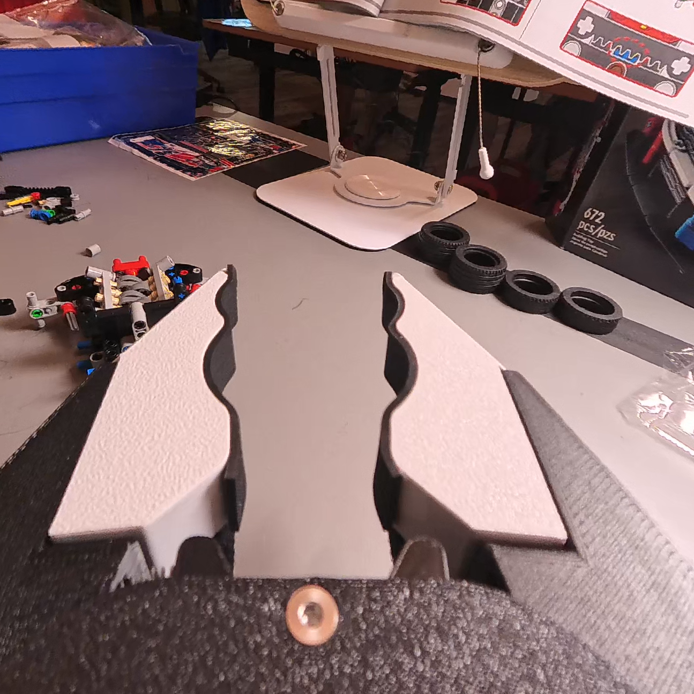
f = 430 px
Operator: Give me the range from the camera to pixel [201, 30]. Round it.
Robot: roughly 312 cm
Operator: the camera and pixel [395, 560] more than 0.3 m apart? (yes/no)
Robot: no
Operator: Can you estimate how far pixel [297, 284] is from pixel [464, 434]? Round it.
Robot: roughly 26 cm
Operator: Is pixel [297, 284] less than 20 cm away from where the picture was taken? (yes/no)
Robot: no
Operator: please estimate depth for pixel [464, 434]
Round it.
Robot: roughly 8 cm
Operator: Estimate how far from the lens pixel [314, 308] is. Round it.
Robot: roughly 31 cm
